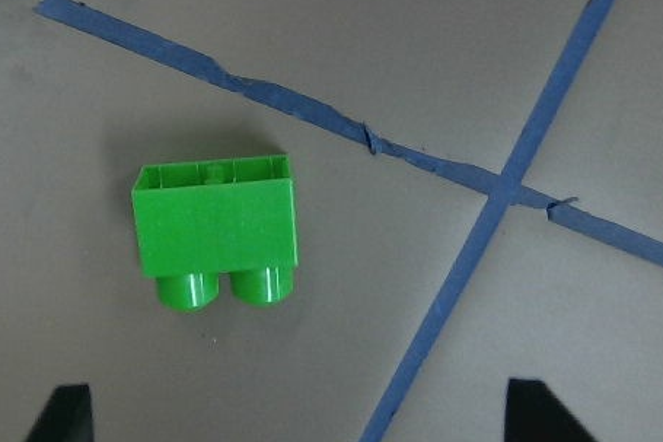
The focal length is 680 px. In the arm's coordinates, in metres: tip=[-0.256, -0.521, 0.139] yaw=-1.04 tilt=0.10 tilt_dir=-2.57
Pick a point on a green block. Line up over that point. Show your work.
Green block: at (210, 218)
Going straight down, the gripper lands at: (274, 243)
Gap right in the picture ~ -0.025 m
Gap up in the picture ~ 0.011 m
Picture right, in the arm's axes = (cos(yaw), sin(yaw)) = (cos(-1.04), sin(-1.04)) = (0.506, -0.862)
Picture up, in the arm's axes = (-sin(yaw), cos(yaw)) = (0.862, 0.506)
Move = gap right * picture right + gap up * picture up = -0.025 * (0.506, -0.862) + 0.011 * (0.862, 0.506) = (-0.003, 0.027) m
Target = tip + move = (-0.256, -0.521) + (-0.003, 0.027) = (-0.259, -0.494) m
Distance to move = sqrt((-0.003)**2 + 0.027**2) = 0.027 m
Lined up before the move (within 0.02 m)? 0.027 >= 0.02, so no
